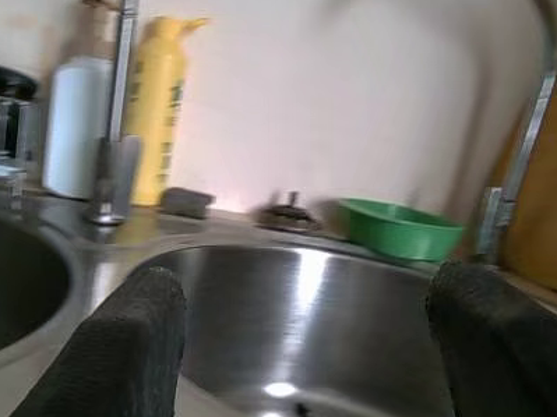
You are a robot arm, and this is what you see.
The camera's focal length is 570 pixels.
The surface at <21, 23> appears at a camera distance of 21.9 in.
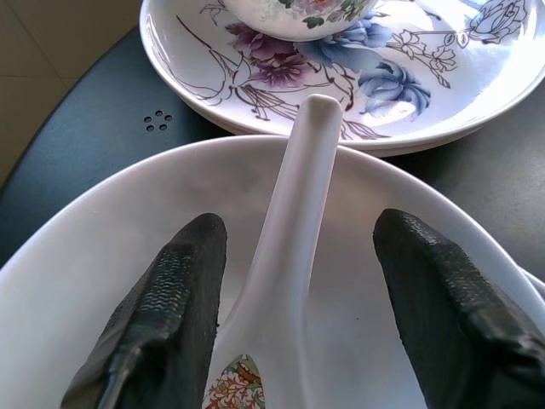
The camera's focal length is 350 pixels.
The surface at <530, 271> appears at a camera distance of 5.5 in.
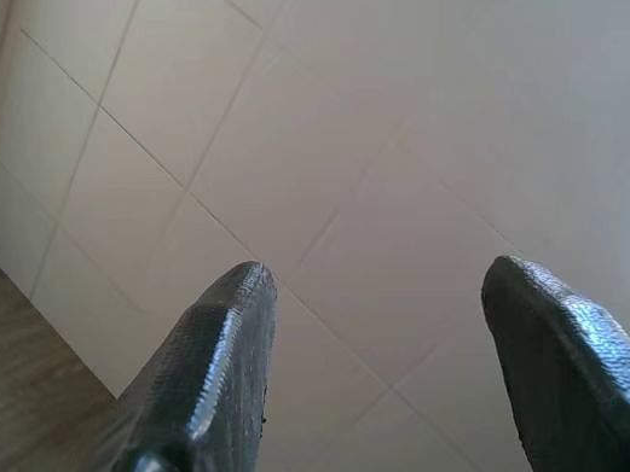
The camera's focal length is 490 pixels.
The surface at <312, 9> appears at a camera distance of 20.9 in.
